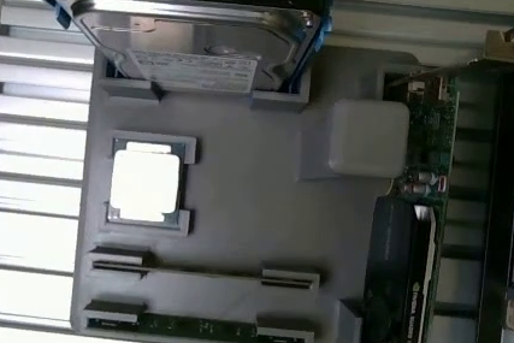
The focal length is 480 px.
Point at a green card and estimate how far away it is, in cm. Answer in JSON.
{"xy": [413, 246], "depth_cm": 24.0}
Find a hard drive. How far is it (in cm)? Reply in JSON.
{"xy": [195, 29], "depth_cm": 18.5}
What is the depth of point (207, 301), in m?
0.315
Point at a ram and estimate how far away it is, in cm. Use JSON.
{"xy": [195, 326], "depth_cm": 30.7}
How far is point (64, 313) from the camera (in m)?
0.324
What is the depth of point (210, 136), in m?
0.317
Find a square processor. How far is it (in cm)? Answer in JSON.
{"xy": [147, 182], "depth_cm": 30.4}
